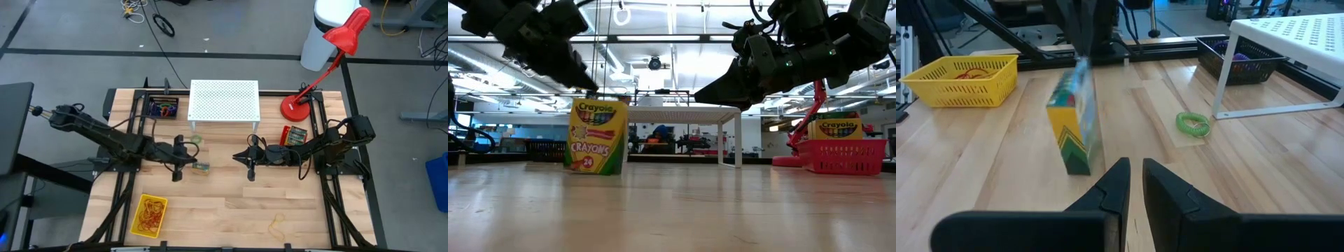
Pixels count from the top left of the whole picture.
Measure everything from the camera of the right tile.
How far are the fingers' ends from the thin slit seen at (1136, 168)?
161 millimetres
